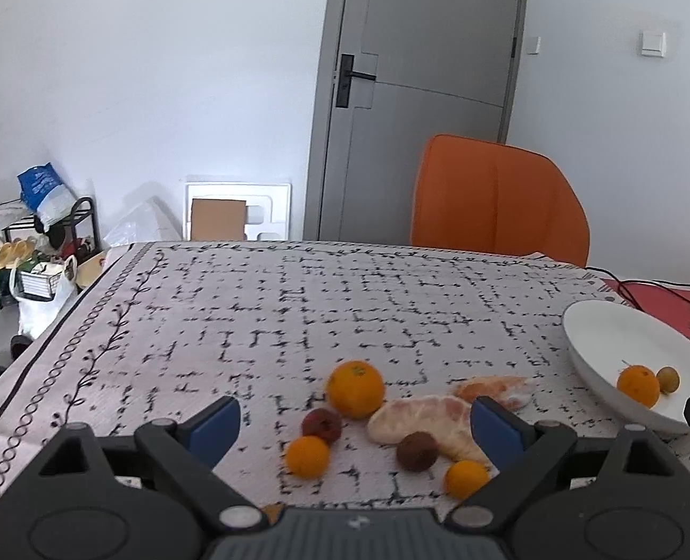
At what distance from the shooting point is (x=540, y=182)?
0.815m

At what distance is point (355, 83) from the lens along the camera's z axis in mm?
1478

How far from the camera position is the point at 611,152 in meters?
0.998

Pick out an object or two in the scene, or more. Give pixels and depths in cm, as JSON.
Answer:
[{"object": "tablecloth", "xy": [309, 303], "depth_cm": 37.7}, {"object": "orange chair", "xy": [500, 202], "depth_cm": 81.9}, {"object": "large orange", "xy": [355, 389], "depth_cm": 24.0}]

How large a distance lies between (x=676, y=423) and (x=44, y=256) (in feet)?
6.051

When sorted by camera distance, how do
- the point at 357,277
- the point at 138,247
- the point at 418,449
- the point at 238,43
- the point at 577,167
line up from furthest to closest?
the point at 238,43 > the point at 577,167 > the point at 138,247 > the point at 357,277 > the point at 418,449

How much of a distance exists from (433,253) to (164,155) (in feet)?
4.644

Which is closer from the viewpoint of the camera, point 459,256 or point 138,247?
point 138,247

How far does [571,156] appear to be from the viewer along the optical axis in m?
1.203

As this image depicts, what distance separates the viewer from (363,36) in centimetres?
139.4

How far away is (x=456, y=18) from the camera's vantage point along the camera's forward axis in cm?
138.5

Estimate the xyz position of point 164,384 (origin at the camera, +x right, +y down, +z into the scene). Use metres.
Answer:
(-0.126, 0.071, 0.250)

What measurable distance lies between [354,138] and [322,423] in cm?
152.0

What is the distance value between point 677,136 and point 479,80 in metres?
0.979

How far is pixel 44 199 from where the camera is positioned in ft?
4.234

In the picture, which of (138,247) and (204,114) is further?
(204,114)

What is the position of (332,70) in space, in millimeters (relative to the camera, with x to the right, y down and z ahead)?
(-56, -849, 1443)

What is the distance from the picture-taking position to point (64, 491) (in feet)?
0.176
